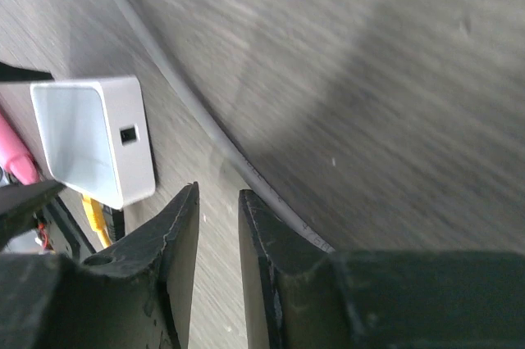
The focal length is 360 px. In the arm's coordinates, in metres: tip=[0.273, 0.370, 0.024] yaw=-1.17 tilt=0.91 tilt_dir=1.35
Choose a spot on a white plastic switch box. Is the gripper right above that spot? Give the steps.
White plastic switch box: pixel (89, 111)
Going straight down, the gripper lands at: (233, 185)
Gap right in the image ~ -0.082 m
Gap up in the image ~ 0.021 m
Image right, in the arm's axes = (cos(yaw), sin(yaw)) = (cos(-1.17), sin(-1.17)) = (0.390, -0.921)
Image up, in the arm's axes = (-sin(yaw), cos(yaw)) = (0.921, 0.390)
Move = gap right * image right + gap up * image up = -0.082 * (0.390, -0.921) + 0.021 * (0.921, 0.390) = (-0.013, 0.084) m
New position = tip + move = (0.273, 0.370) + (-0.013, 0.084) = (0.260, 0.454) m
Distance to move = sqrt((-0.013)**2 + 0.084**2) = 0.085 m
Lined up (within 0.02 m)? 0.085 >= 0.02, so no
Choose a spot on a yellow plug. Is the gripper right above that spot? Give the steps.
Yellow plug: pixel (96, 215)
Going straight down, the gripper lands at: (233, 185)
Gap right in the image ~ -0.112 m
Gap up in the image ~ -0.061 m
Image right, in the arm's axes = (cos(yaw), sin(yaw)) = (cos(-1.17), sin(-1.17)) = (0.390, -0.921)
Image up, in the arm's axes = (-sin(yaw), cos(yaw)) = (0.921, 0.390)
Move = gap right * image right + gap up * image up = -0.112 * (0.390, -0.921) + (-0.061) * (0.921, 0.390) = (-0.100, 0.079) m
New position = tip + move = (0.273, 0.370) + (-0.100, 0.079) = (0.173, 0.449) m
Distance to move = sqrt((-0.100)**2 + 0.079**2) = 0.127 m
Lined up (within 0.02 m)? 0.127 >= 0.02, so no
